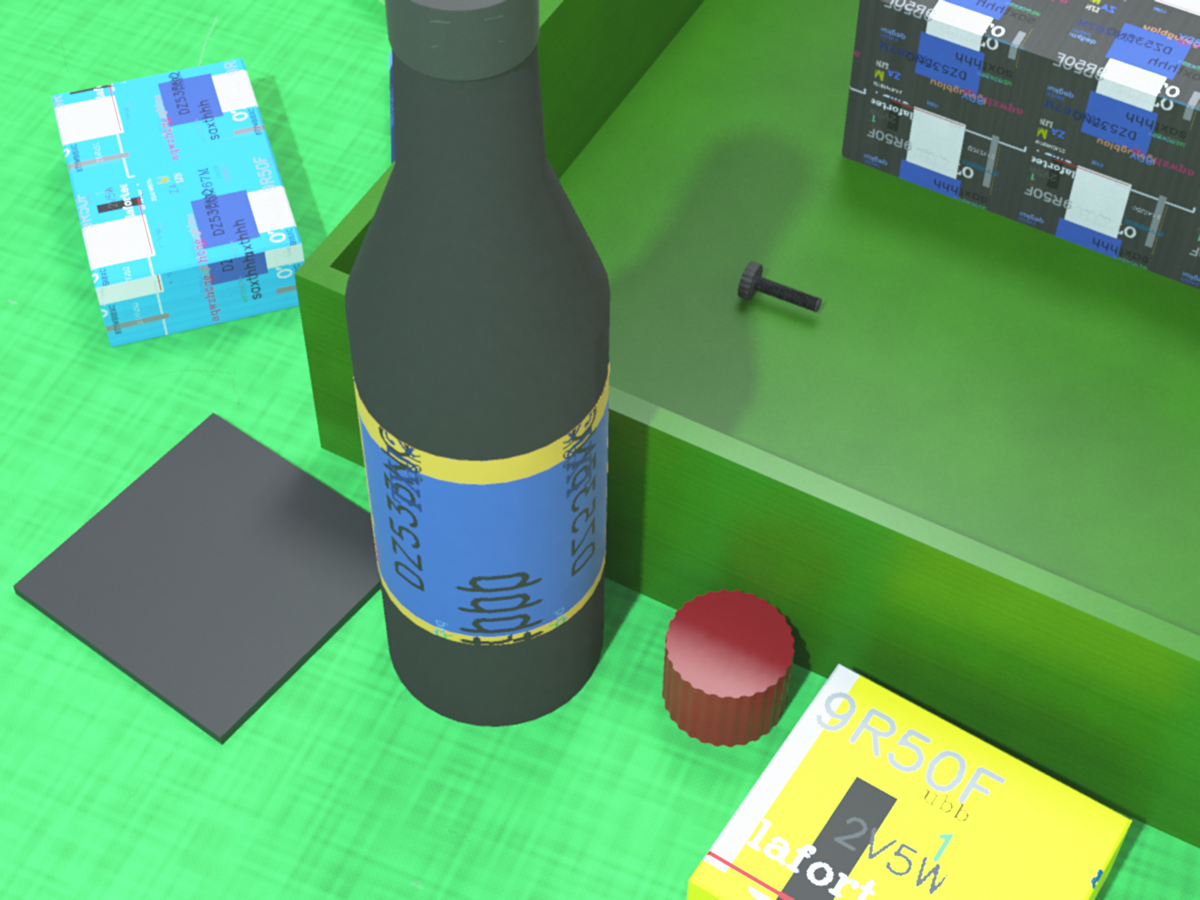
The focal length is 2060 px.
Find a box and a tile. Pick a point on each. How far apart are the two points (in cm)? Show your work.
Box: at (179, 201), depth ≈ 63.8 cm
Tile: at (211, 576), depth ≈ 57.9 cm
Difference across the image ≈ 11.5 cm
Depth difference = 63.8 - 57.9 = 5.9 cm
Distance = √(difference across the image² + depth difference²) = √(11.5² + 5.9²) = 12.9 cm
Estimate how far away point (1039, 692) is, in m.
0.520
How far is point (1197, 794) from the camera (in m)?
0.517
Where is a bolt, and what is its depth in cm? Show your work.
Pixel: (773, 289)
Edge pixels: (741, 277), (820, 304)
Apparent size = √((820 - 741)² + (304 - 277)²) = 83 px
True size ≈ 2.6 cm
Distance from the camera = focal length · true size / apparent size = 2060 · 2.6 / 83 = 64.5 cm
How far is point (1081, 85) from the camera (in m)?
0.617
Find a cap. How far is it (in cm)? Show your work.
Pixel: (727, 668)
Edge pixels: (723, 745), (732, 591)
Apparent size = √((732 - 723)² + (745 - 591)²) = 154 px
True size ≈ 4.1 cm
Distance from the camera = focal length · true size / apparent size = 2060 · 4.1 / 154 = 54.8 cm
